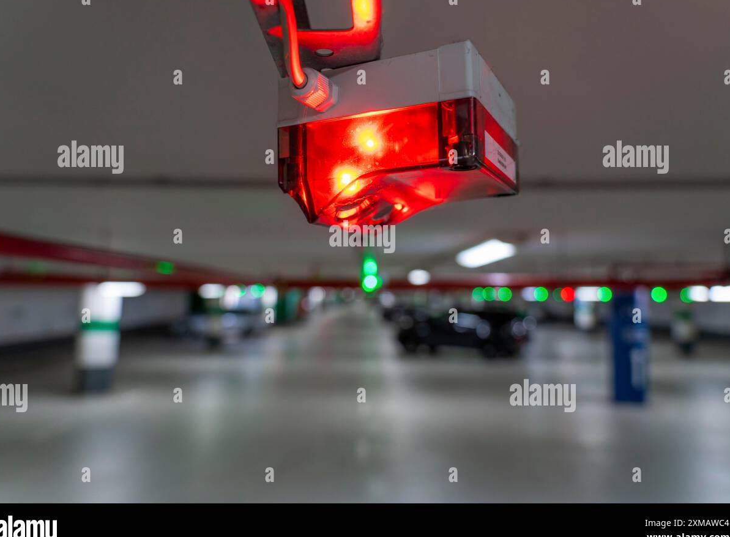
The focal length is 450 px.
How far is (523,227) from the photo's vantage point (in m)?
5.72

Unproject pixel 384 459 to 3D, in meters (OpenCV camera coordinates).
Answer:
(0.24, 2.38, 5.59)

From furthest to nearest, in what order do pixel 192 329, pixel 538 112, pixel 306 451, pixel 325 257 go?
pixel 192 329
pixel 325 257
pixel 306 451
pixel 538 112

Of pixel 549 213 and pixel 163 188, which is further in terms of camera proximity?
pixel 549 213

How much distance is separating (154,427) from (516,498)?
517 cm

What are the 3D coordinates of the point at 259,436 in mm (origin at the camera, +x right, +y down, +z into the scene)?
(-1514, 2400, 6384)

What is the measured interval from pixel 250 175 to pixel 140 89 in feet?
4.34

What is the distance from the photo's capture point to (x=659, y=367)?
1259 cm

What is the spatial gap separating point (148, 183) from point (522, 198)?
10.8ft

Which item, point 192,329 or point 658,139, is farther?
point 192,329

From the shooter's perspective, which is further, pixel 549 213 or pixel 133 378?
pixel 133 378

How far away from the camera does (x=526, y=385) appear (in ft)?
33.3

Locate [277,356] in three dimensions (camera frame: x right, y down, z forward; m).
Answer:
(-2.79, 2.80, 14.23)

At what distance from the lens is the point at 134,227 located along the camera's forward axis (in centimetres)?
577

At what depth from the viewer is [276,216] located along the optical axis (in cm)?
496

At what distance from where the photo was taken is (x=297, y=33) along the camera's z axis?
1.01m

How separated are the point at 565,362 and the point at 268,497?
11.0 meters

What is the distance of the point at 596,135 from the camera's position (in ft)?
8.93

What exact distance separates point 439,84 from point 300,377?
10.3 metres

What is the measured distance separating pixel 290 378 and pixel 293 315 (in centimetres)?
1882

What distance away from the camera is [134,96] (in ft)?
7.46

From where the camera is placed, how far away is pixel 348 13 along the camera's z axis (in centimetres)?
164

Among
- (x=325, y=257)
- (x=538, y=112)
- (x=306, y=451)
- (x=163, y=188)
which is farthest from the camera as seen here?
(x=325, y=257)
